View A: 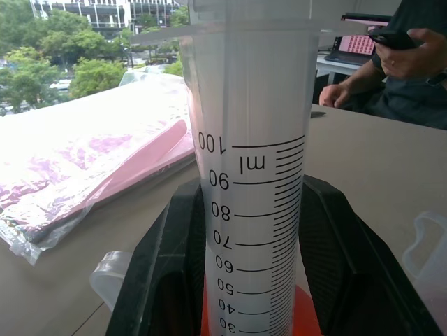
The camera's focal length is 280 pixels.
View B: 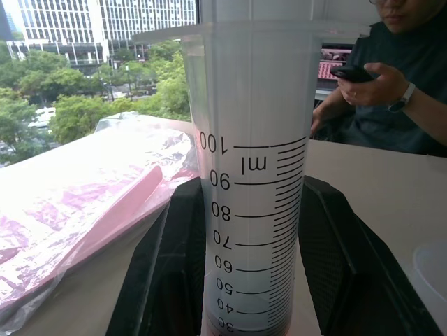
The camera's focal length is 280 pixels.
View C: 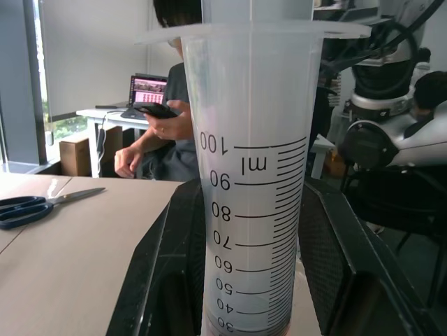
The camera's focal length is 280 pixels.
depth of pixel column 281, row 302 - 4 in
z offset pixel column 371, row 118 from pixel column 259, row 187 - 10 in
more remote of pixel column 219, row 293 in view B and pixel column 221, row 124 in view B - pixel column 219, row 293 in view B
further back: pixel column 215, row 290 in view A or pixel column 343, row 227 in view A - pixel column 215, row 290 in view A
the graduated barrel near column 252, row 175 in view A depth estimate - 3 in
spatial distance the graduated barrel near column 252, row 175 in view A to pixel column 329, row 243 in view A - 1 in
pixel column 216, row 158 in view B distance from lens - 3 in
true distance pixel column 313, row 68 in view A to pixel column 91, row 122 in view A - 15 in
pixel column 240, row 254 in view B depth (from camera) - 3 in
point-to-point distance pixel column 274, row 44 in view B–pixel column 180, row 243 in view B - 2 in
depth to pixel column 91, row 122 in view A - 15 in
